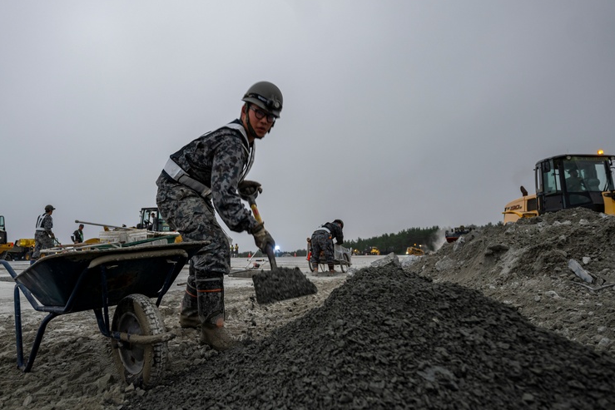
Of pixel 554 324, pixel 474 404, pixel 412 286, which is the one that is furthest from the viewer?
pixel 554 324

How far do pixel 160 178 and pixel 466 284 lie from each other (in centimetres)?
467

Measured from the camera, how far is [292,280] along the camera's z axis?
136 inches

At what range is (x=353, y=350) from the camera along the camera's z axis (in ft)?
6.59

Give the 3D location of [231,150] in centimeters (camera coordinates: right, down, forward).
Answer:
(-58, -41, 293)

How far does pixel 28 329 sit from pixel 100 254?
255 cm

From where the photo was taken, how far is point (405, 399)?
162 centimetres

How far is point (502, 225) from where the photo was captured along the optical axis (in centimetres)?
814

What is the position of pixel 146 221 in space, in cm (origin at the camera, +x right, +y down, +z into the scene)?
(-738, 77, 1748)

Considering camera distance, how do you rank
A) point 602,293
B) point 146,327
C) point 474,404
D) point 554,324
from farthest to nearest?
point 602,293
point 554,324
point 146,327
point 474,404

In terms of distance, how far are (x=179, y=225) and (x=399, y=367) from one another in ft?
6.64

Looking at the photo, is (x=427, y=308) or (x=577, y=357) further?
(x=427, y=308)

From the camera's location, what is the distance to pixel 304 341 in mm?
2289

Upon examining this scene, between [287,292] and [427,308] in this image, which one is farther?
[287,292]

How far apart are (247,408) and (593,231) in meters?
5.51

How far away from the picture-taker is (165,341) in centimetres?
224

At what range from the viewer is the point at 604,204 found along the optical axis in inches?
358

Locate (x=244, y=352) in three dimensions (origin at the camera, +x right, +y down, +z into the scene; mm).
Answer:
(-417, 952, 2551)

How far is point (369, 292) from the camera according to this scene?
262 cm

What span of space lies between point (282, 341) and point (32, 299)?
6.13 feet

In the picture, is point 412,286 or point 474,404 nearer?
point 474,404

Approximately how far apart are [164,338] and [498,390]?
1.67m

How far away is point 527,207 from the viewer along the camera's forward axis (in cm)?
1166
